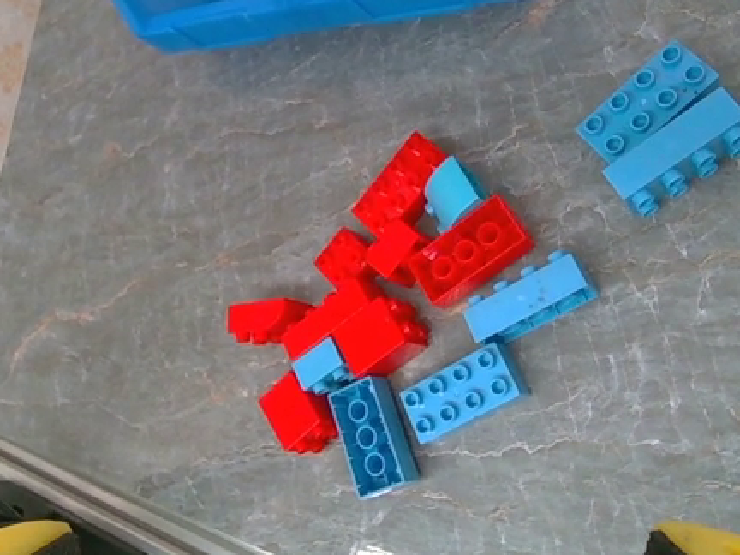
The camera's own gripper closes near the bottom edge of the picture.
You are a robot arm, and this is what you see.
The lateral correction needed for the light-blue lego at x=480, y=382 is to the right.
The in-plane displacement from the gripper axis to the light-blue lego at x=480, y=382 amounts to 0.066 m to the right and 0.124 m down.
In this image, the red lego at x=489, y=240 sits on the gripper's right.
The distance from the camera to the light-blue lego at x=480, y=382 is 0.357 m.
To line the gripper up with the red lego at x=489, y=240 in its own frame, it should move 0.073 m to the right and 0.060 m down.
